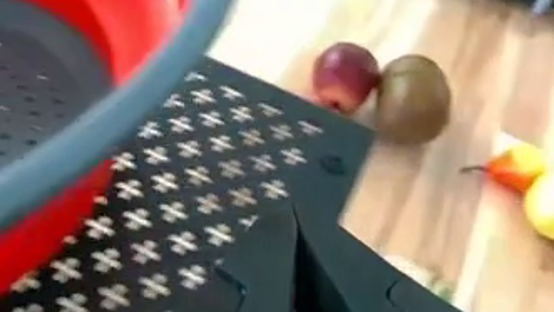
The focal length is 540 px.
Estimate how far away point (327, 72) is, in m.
0.38
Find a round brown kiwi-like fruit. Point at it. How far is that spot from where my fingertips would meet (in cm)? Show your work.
Where the fingertips would meet: at (291, 239), depth ≈ 11.0 cm
Round brown kiwi-like fruit: at (414, 98), depth ≈ 36.6 cm
Forward = object depth - fingertip depth = 36.6 - 11.0 = 25.6 cm
Right of the fingertips ≈ 10.7 cm
Down from the fingertips ≈ -5.1 cm
Total distance = √(forward² + right² + down²) = √(25.6² + 10.7² + (-5.1)²) = 28.2 cm
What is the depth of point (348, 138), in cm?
20.0
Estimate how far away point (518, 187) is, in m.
0.37
